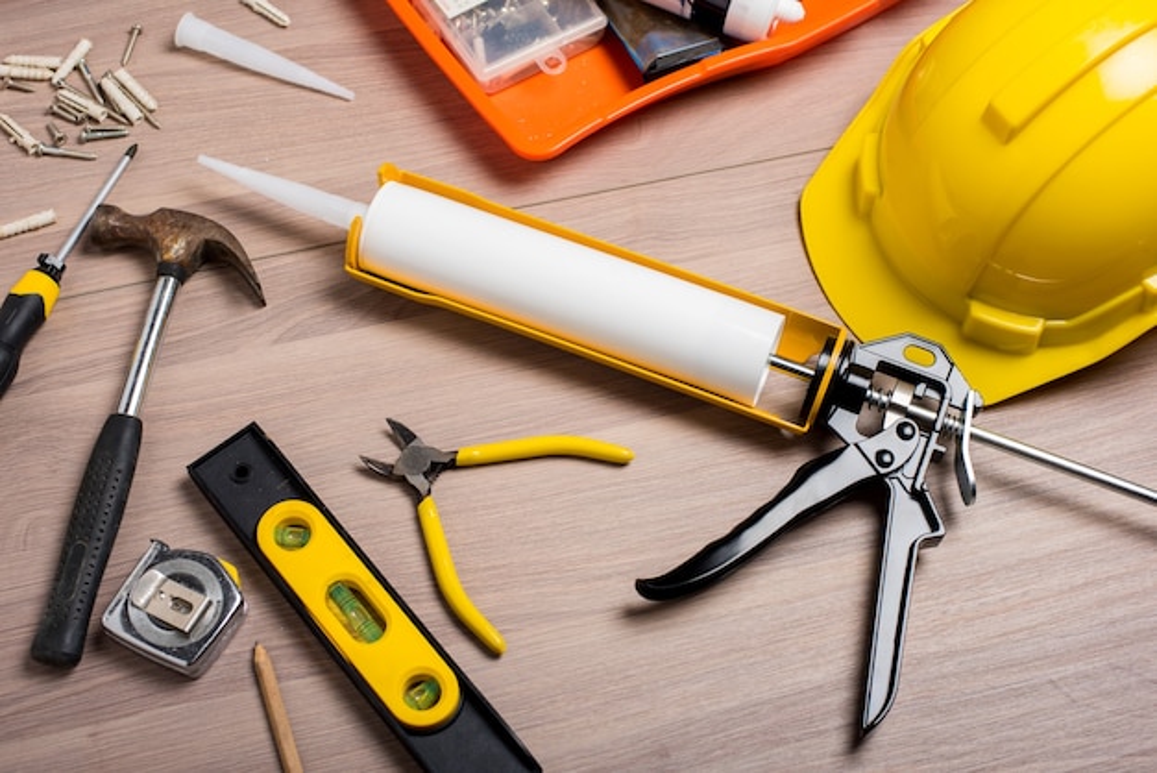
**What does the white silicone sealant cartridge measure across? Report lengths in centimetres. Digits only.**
5.6

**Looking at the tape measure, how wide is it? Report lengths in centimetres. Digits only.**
7.0

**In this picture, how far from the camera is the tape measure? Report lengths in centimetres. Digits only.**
84.0

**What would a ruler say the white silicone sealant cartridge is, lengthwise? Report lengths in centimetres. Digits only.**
33.6

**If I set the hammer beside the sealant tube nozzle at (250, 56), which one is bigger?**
hammer

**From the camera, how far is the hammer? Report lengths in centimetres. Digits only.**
87.6

